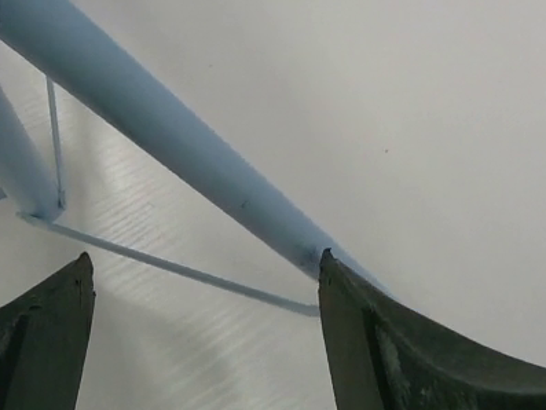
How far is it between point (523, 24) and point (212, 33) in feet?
0.703

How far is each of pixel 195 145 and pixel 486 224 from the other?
25.0cm

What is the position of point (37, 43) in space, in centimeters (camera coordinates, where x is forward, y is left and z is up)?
(10.0, 4.6, 3.1)

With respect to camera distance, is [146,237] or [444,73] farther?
[444,73]

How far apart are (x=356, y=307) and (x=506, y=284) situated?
0.243 m

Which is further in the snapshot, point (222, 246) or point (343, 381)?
point (222, 246)

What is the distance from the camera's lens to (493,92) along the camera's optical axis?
14.12 inches

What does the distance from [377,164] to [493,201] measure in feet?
0.241

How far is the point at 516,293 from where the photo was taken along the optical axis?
320mm

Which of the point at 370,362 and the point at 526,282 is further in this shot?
the point at 526,282

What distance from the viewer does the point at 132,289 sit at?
27.9 centimetres

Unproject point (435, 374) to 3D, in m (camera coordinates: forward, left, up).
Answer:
(0.074, -0.022, -0.023)

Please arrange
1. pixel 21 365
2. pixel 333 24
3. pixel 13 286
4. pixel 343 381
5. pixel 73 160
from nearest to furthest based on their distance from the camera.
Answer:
1. pixel 21 365
2. pixel 343 381
3. pixel 13 286
4. pixel 73 160
5. pixel 333 24

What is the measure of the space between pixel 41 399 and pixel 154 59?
0.829 ft

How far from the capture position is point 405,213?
0.322 meters

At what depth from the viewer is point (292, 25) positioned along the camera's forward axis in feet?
1.136

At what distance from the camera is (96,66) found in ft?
0.352

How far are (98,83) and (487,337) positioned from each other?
27.1 centimetres

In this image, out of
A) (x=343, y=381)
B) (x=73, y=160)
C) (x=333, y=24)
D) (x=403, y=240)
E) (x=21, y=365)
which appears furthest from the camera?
(x=333, y=24)

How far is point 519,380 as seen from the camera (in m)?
0.070

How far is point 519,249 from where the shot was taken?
32.8 cm

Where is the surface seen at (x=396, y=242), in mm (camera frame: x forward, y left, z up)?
(315, -70, -21)

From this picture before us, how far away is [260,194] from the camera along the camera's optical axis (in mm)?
140
